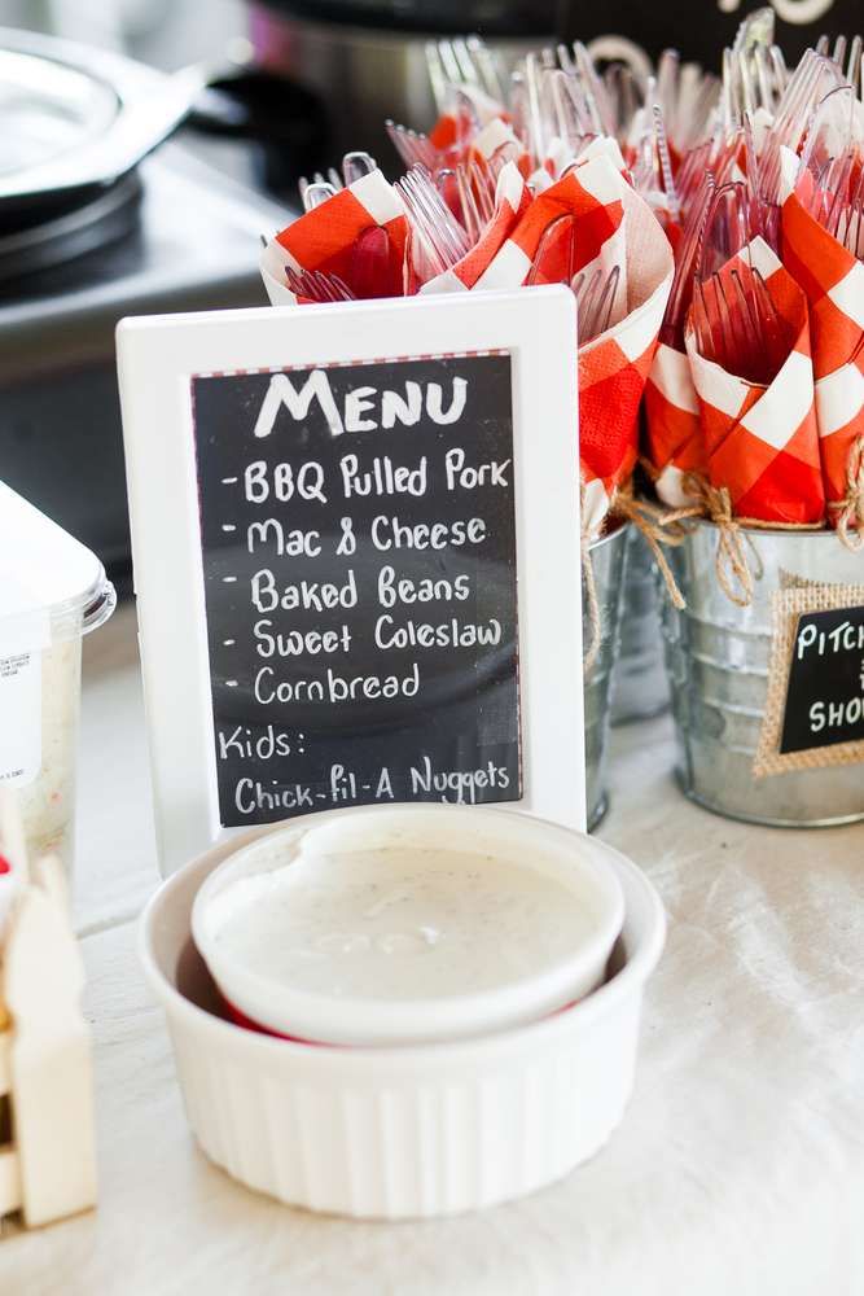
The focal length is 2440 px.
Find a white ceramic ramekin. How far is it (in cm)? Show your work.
Location: (402, 1091)
Edge pixels: (180, 1076), (631, 1087)
Size in pixels = sqrt((631 - 180)^2 + (1087 - 1076)^2) = 451 px
Actual size ≈ 15.8 cm
Distance = focal length * actual size / size in pixels = 2440 * 15.8 / 451 = 85.5 cm
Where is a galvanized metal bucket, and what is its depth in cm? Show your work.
Location: (602, 661)
Edge pixels: (590, 830), (613, 532)
Size in pixels = sqrt((613 - 590)^2 + (830 - 532)^2) = 299 px
Actual size ≈ 13.1 cm
Distance = focal length * actual size / size in pixels = 2440 * 13.1 / 299 = 106.9 cm
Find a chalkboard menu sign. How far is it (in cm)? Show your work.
Location: (356, 560)
Edge pixels: (341, 804), (372, 301)
Size in pixels = sqrt((372 - 341)^2 + (804 - 301)^2) = 504 px
Actual size ≈ 20.0 cm
Distance = focal length * actual size / size in pixels = 2440 * 20.0 / 504 = 96.8 cm
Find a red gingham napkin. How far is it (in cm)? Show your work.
Location: (621, 359)
Edge pixels: (590, 533), (647, 204)
Size in pixels = sqrt((647 - 590)^2 + (533 - 204)^2) = 334 px
Actual size ≈ 13.8 cm
Distance = focal length * actual size / size in pixels = 2440 * 13.8 / 334 = 100.8 cm
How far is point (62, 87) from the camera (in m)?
1.392
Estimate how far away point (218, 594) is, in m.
0.966
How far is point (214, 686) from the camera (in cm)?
97.6
